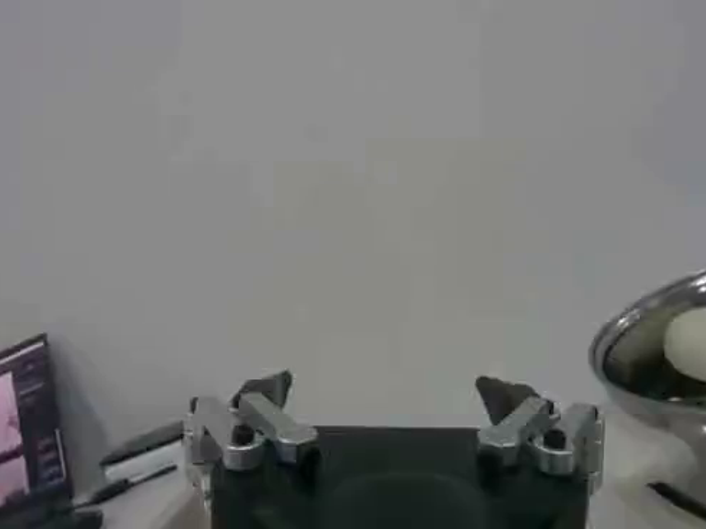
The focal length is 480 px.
Relative to the camera, point (x=268, y=341) sits at a depth of 71.6 centimeters.
The camera is separated from point (x=577, y=193) by 60.6 centimeters.
The real-world distance between point (x=140, y=354) and point (x=288, y=325) is approximately 25.0 centimeters.
Point (x=578, y=79) sits 58.9 centimeters from the camera.
